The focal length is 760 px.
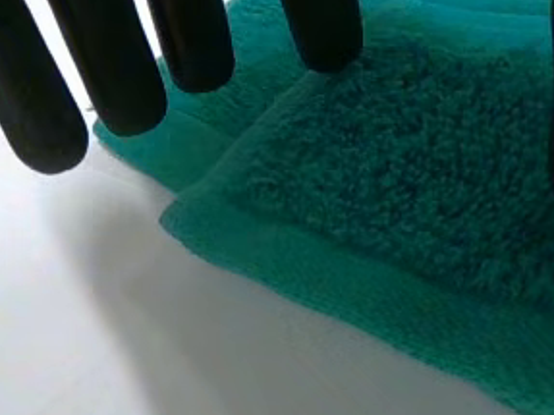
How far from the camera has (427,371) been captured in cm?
11.2

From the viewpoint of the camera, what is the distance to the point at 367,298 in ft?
0.406

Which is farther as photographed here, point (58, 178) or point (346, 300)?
point (58, 178)

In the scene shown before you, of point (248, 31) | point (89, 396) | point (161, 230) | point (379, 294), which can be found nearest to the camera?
point (379, 294)

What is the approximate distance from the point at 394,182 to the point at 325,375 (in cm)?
3.7

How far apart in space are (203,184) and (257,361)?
0.046m

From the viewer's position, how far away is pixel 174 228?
0.158m

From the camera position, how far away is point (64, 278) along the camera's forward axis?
17.3 centimetres

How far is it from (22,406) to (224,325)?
1.85 inches

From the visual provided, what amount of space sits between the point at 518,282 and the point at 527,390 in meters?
0.017

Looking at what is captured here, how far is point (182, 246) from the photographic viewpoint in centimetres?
15.9

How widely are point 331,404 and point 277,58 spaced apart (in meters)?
0.095

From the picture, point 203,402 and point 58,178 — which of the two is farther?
point 58,178

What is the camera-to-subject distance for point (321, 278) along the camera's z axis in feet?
0.429

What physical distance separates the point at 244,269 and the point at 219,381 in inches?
0.88

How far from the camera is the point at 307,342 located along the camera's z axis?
12.6 cm

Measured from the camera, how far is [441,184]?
0.426ft

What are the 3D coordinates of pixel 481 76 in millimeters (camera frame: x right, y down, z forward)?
(38, -25, 141)

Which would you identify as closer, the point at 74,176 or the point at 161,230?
the point at 161,230

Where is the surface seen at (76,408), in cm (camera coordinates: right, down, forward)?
(-3.8, 3.8, 14.3)

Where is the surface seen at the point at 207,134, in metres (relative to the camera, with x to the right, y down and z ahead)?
(-0.016, -0.017, 0.175)

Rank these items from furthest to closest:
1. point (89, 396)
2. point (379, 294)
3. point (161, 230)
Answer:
1. point (161, 230)
2. point (89, 396)
3. point (379, 294)

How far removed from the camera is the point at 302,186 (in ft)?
0.473
